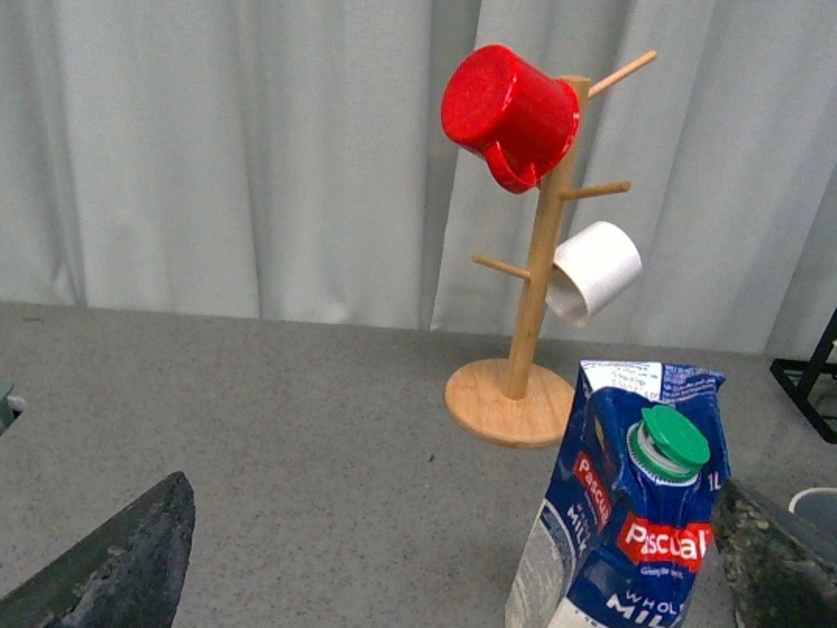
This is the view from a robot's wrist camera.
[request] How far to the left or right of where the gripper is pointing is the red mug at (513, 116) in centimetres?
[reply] right by 6.8 centimeters
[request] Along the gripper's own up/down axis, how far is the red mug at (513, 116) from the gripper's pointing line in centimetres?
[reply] up by 1.7 centimeters
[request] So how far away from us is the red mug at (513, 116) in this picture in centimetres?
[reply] approximately 39.4 centimeters
